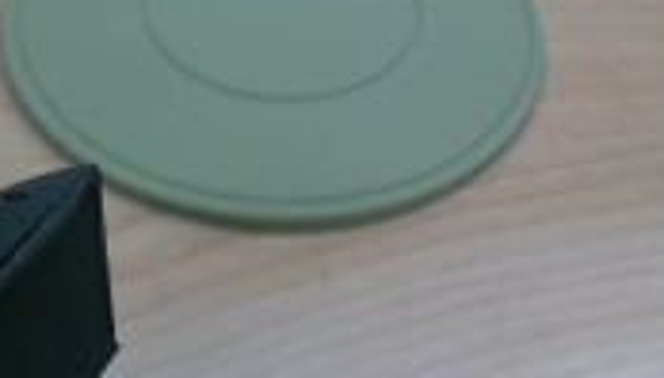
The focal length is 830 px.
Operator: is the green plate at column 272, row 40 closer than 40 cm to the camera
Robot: yes
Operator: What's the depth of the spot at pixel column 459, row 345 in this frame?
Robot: 18.7 cm.
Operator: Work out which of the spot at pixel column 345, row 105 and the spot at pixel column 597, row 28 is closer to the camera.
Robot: Pretty sure it's the spot at pixel column 345, row 105.
